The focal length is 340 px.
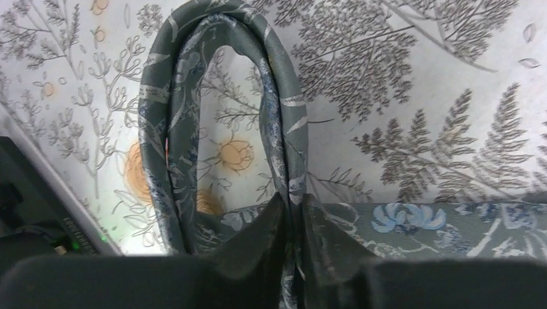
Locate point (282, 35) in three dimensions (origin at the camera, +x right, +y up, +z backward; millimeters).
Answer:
(5, 59, -171)

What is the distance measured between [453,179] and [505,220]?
27 millimetres

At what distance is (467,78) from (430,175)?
4.5cm

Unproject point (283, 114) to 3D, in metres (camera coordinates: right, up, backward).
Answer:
(0.004, 0.016, -0.135)

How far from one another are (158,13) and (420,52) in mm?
144

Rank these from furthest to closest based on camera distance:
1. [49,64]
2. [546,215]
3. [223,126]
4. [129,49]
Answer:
1. [49,64]
2. [129,49]
3. [223,126]
4. [546,215]

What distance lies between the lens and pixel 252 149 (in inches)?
7.08

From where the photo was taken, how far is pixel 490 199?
0.139 metres

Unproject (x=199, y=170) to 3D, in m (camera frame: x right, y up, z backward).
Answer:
(-0.041, -0.009, -0.192)

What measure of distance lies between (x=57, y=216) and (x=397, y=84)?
0.218 meters

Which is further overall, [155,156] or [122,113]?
[122,113]

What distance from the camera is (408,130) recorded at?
15.1 cm

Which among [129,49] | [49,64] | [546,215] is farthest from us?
[49,64]

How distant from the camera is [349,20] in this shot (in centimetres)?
15.9

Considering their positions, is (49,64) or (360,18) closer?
(360,18)

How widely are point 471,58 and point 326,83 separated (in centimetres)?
6.4

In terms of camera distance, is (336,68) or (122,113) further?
(122,113)

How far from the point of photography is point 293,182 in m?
0.131

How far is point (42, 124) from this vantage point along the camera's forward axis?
0.236 m

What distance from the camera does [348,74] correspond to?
160 mm

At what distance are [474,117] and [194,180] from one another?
0.130 meters

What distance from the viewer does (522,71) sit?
0.133m

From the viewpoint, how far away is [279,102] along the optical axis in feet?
0.453
